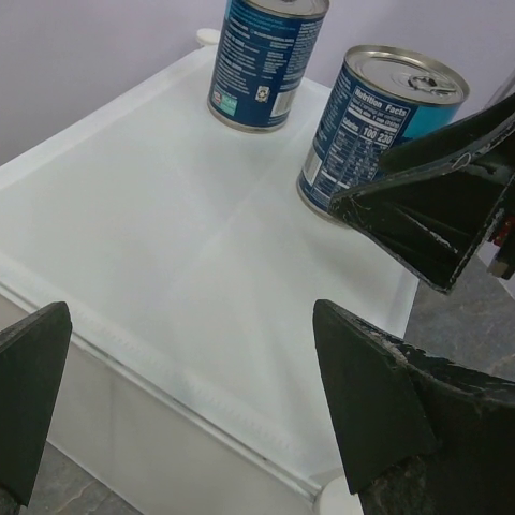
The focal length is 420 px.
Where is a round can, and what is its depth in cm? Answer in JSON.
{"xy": [269, 37], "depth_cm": 33.4}
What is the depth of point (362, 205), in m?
0.23
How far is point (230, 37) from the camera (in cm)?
35.3
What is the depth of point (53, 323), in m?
0.13
